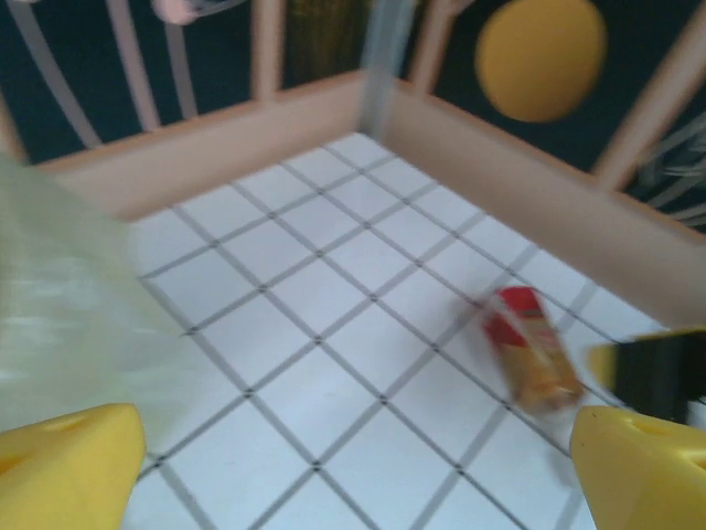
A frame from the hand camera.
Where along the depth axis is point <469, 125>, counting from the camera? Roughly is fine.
approx. 30 in

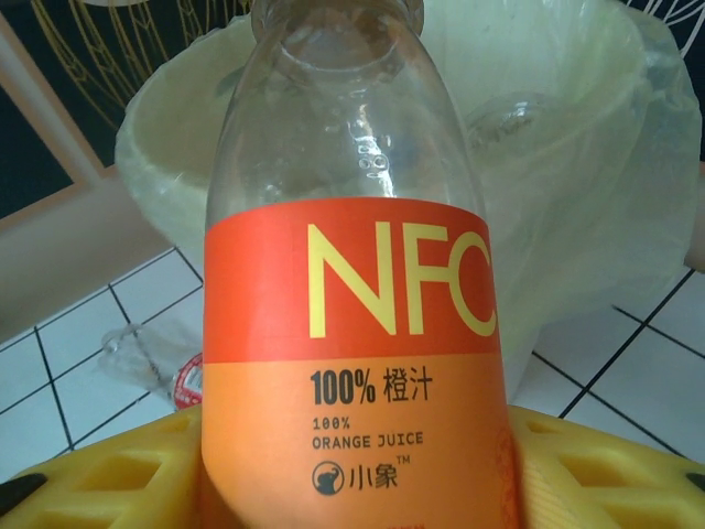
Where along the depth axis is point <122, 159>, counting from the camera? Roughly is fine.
approx. 8 in

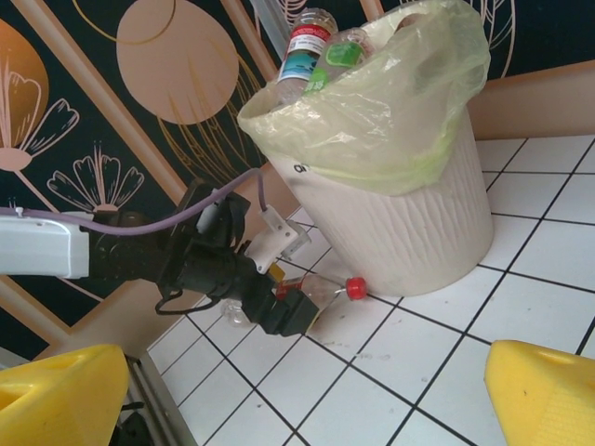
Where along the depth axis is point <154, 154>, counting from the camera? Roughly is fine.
approx. 30 in

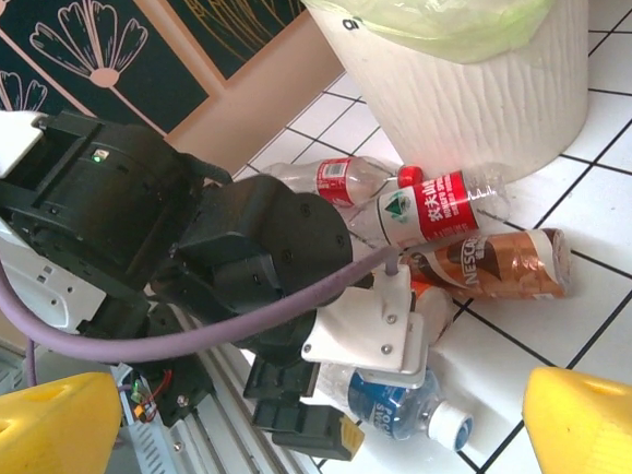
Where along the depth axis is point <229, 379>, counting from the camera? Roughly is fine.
approx. 20 in

